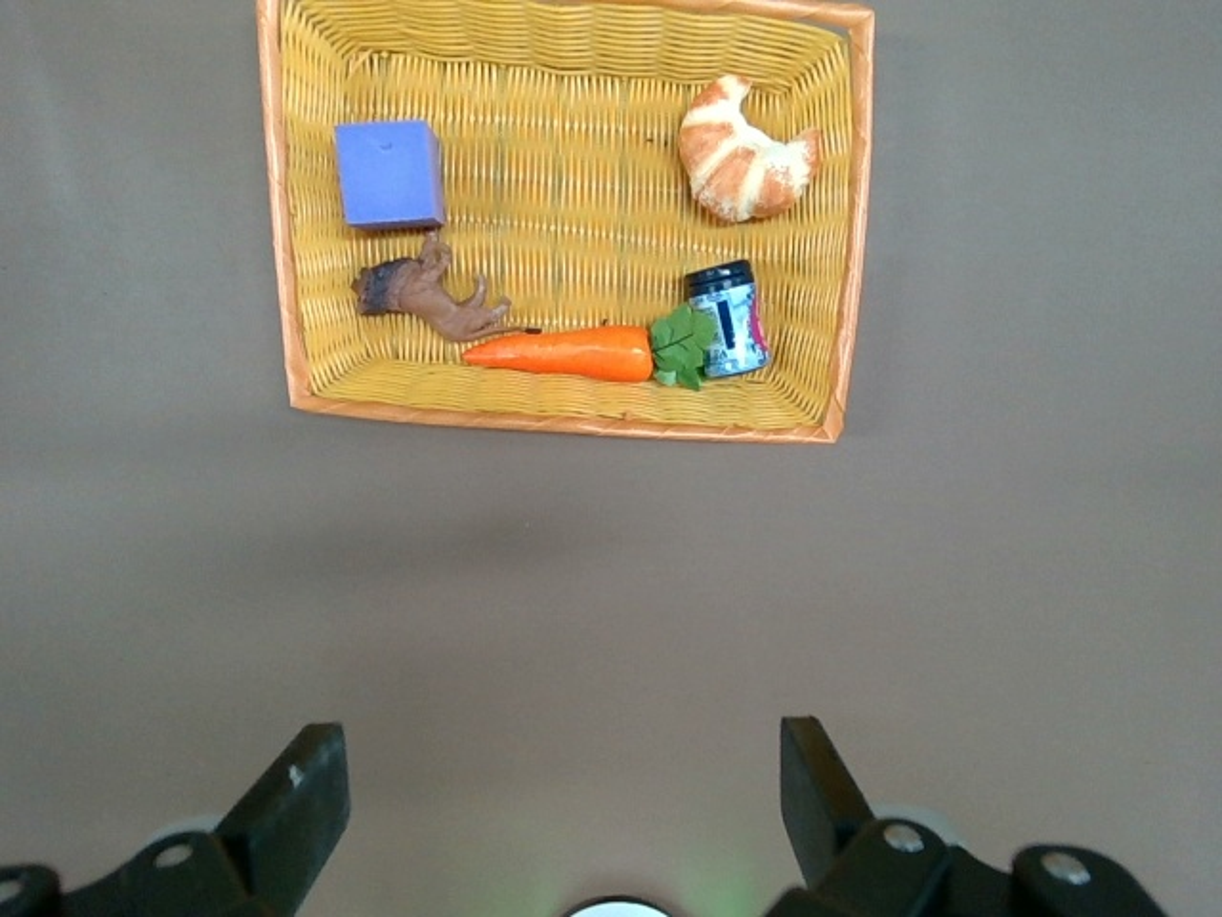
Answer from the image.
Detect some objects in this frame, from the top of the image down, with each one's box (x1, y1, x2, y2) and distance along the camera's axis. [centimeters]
- yellow wicker basket: [258, 0, 873, 441]; 53.6 cm
- croissant: [678, 75, 821, 222]; 50.2 cm
- blue box: [336, 120, 445, 229]; 48.4 cm
- brown animal figurine: [351, 231, 521, 342]; 53.0 cm
- blue jar: [685, 260, 769, 378]; 52.2 cm
- orange carrot: [462, 325, 653, 382]; 54.3 cm

